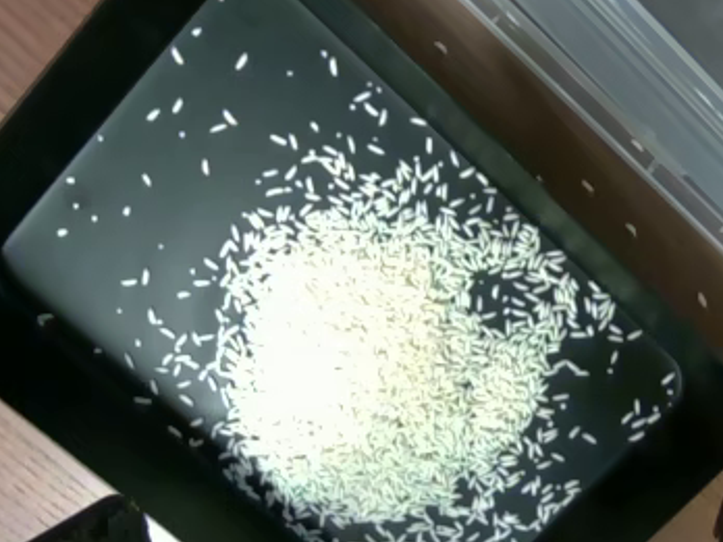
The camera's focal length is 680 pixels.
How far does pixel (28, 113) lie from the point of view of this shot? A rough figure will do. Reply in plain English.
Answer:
239 mm, roughly.
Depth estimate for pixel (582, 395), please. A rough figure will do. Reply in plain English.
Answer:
About 275 mm from the camera.
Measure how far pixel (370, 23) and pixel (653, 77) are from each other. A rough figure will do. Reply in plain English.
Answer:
roughly 110 mm
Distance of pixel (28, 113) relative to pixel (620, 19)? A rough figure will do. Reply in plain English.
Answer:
About 191 mm apart.
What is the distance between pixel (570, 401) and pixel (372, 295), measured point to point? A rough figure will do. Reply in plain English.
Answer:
94 mm or so.
